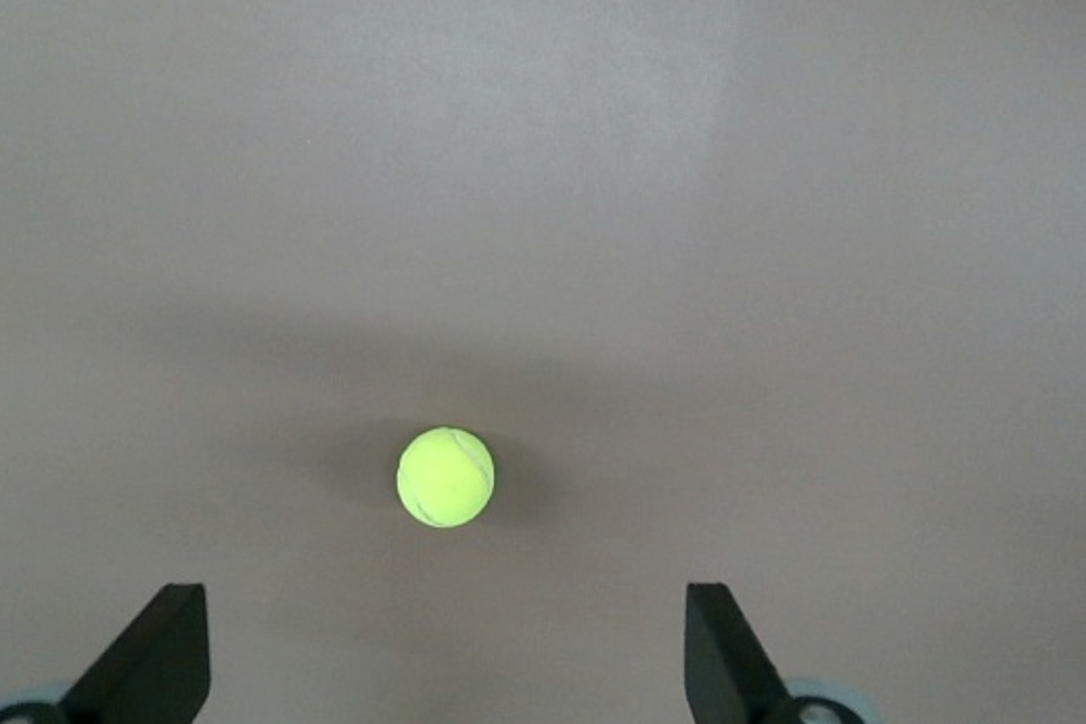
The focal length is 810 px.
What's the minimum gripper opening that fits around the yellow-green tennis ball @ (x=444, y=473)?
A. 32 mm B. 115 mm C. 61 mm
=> C.
